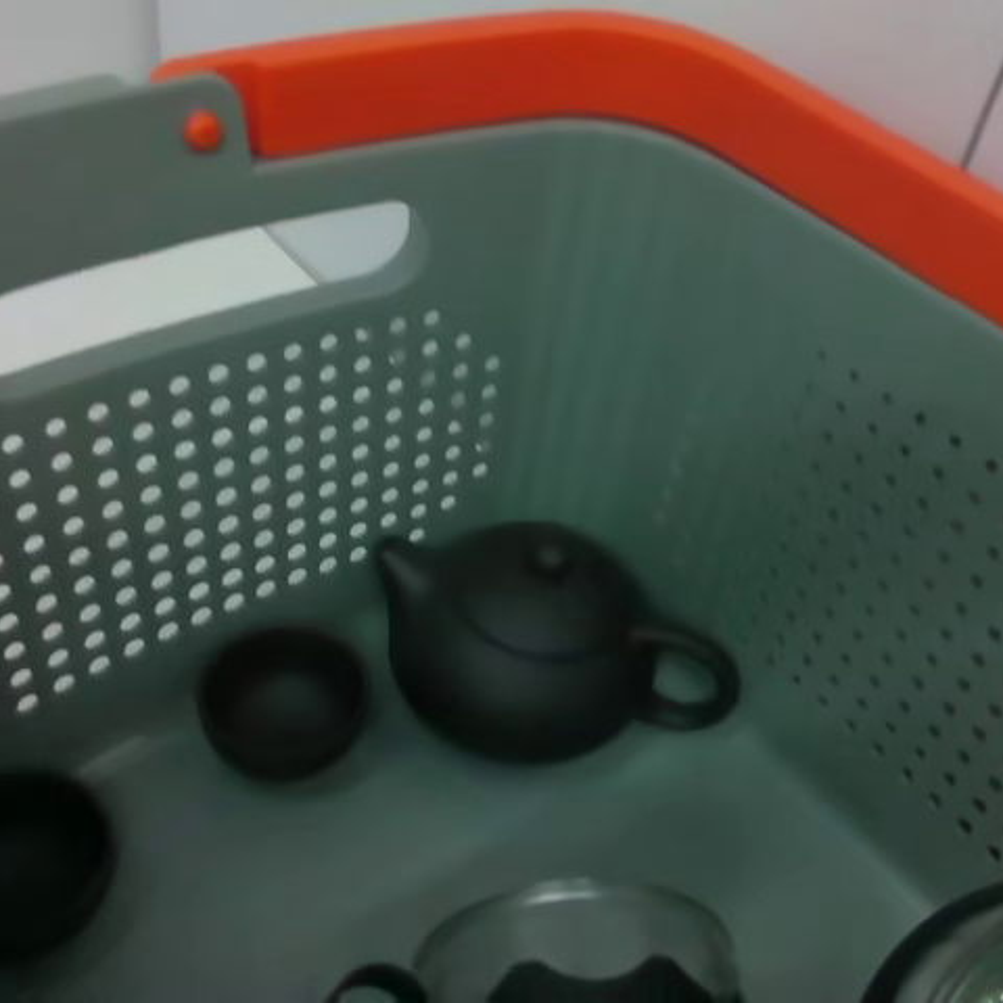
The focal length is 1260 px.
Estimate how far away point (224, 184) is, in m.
0.284
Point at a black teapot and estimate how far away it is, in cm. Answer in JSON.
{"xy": [525, 642], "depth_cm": 35.9}
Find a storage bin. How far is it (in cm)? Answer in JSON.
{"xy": [889, 433], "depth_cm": 31.8}
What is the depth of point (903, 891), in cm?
36.9
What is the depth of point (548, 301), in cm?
36.0
